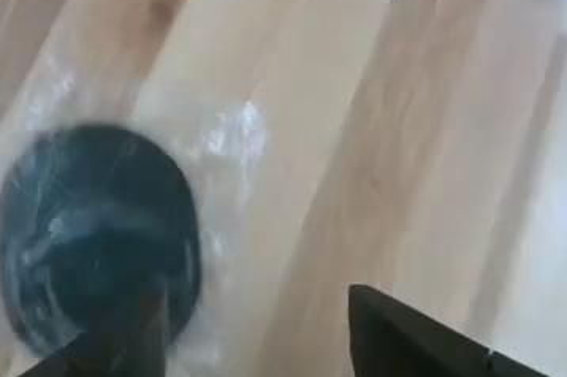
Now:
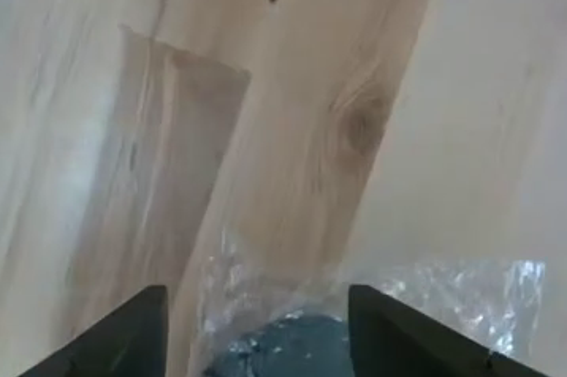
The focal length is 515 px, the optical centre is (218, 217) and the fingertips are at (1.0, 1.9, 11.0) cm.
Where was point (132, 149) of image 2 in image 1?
out of view
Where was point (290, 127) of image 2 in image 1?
[111, 0]
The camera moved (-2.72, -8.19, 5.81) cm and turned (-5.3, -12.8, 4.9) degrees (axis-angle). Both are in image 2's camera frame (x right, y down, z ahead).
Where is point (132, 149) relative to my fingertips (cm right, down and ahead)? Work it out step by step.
Match in image 1: out of view, so can't triangulate
Estimated depth ≈ 15.4 cm
Right of the camera = (x - centre x) * depth / focal length = (132 - 218) * 15.4 / 515 = -2.6 cm
Down from the camera = (y - centre y) * depth / focal length = (149 - 217) * 15.4 / 515 = -2.0 cm
Offset = (right, down, depth) - fingertips = (-2.6, -2.0, 15.4) - (1.0, 1.9, 11.0) = (-3.6, -3.9, 4.4) cm
Between the fingers? no
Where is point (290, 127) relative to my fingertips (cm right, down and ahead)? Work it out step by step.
Match in image 1: (111, 0)
Lens distortion: small
With the camera's turn undone = (111, 0) rotated by (5.3, 12.8, -4.9) degrees = (205, -47)
Parallax in y = -47 - 127 = -174 px
Pixels from centre = -47 - 217 = -264 px
Depth = (focal length * move down - pixels from centre * move ahead) / parallax = (515 * (-8.19) - (-264) * 5.81) / (-174) = (-4217.85 - (-1533.84)) / (-174) = -2684.01 / (-174) = 15.4 cm
Right of the camera = (x - centre x) * depth / focal length = (290 - 218) * 15.4 / 515 = 2.2 cm
Down from the camera = (y - centre y) * depth / focal length = (127 - 217) * 15.4 / 515 = -2.7 cm
Offset = (right, down, depth) - fingertips = (2.2, -2.7, 15.4) - (1.0, 1.9, 11.0) = (1.2, -4.6, 4.4) cm
Between the fingers? no
